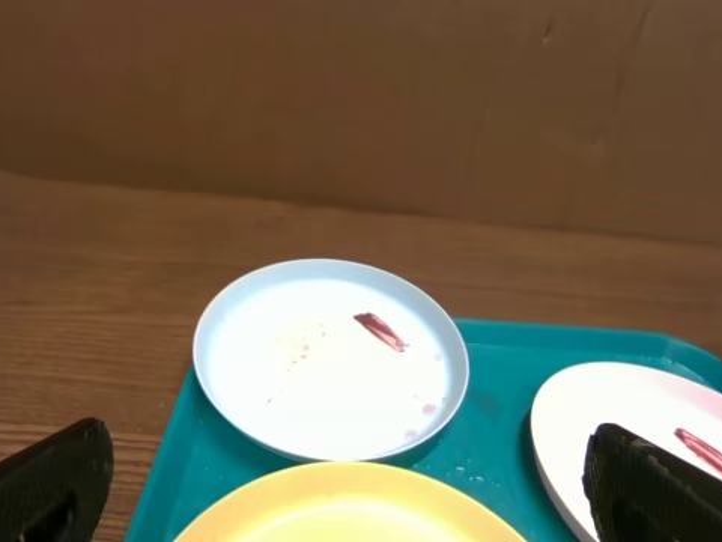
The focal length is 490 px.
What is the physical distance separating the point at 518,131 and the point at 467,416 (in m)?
0.374

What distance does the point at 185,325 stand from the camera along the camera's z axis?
377mm

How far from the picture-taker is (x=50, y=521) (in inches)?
3.09

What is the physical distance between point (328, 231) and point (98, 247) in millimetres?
233

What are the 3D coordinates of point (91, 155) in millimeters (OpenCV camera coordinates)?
(-335, -143, 595)

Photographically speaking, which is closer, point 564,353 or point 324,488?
point 324,488

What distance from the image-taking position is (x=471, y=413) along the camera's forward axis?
33.0 centimetres

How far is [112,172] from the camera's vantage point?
23.87 inches

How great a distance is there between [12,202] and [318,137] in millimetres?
343

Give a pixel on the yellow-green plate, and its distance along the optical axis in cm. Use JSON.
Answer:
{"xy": [348, 509], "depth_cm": 25.1}

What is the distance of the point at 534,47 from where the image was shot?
52.3 centimetres

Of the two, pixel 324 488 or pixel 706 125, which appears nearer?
pixel 324 488

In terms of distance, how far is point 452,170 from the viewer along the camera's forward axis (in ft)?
1.961

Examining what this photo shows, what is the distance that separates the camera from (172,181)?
61.0 centimetres

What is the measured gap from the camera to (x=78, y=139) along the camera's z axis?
0.585 metres

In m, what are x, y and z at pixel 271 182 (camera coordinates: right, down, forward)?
(-0.112, -0.110, 0.608)

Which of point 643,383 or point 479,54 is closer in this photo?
point 643,383

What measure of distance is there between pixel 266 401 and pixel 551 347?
237 mm
